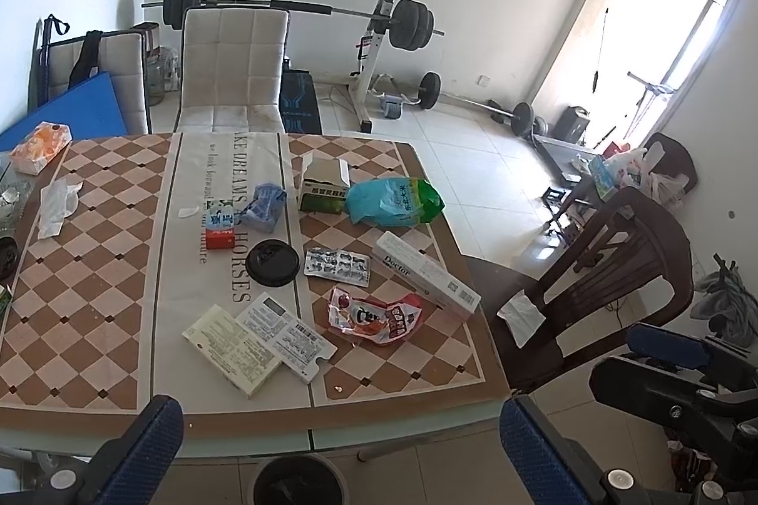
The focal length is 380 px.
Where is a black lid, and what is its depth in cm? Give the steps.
Location: (272, 263)
Opposite edges: (249, 251), (296, 275)
Apparent size = sqrt((296 - 249)^2 + (275 - 251)^2) = 53 px
True size ≈ 8.7 cm
Depth = focal length * true size / apparent size = 380 * 8.7 / 53 = 62.4 cm
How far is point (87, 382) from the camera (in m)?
0.448
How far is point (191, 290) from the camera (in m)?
0.569
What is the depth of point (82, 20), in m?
1.027
